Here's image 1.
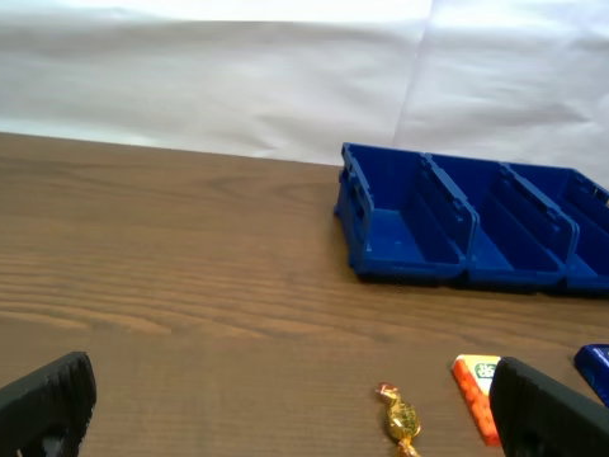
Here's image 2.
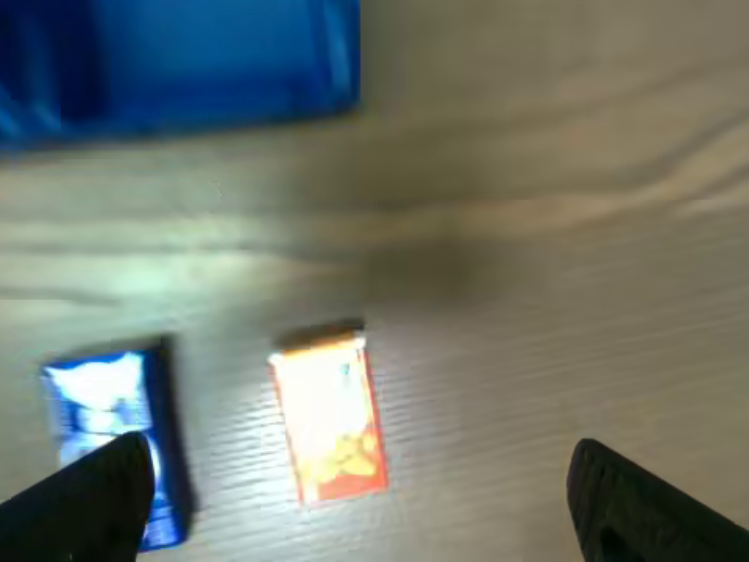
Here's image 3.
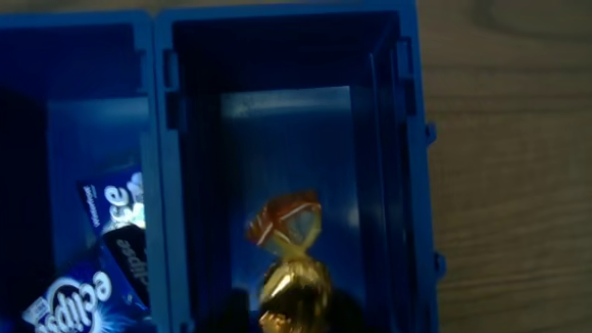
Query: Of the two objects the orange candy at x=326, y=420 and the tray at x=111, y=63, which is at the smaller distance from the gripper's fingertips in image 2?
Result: The orange candy
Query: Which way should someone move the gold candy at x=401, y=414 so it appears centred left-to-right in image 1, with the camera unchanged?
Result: Left
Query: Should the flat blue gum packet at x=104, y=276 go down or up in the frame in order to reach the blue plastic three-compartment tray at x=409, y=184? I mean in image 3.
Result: Up
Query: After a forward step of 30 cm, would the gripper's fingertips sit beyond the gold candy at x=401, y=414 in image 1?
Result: Yes
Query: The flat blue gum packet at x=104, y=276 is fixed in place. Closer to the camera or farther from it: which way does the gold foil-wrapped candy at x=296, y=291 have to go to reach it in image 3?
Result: Farther
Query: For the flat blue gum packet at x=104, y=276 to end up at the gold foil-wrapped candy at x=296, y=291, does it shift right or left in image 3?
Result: Right
